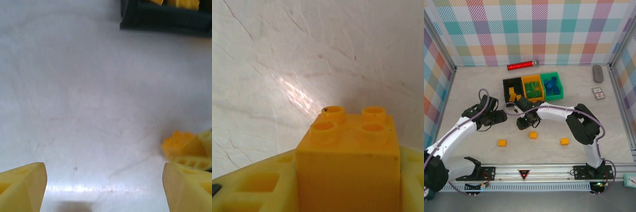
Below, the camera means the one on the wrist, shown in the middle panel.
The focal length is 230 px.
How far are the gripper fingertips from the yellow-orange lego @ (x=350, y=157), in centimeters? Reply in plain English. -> From the end effector fingertips to the yellow-orange lego @ (x=350, y=157) it is 2.7 cm.
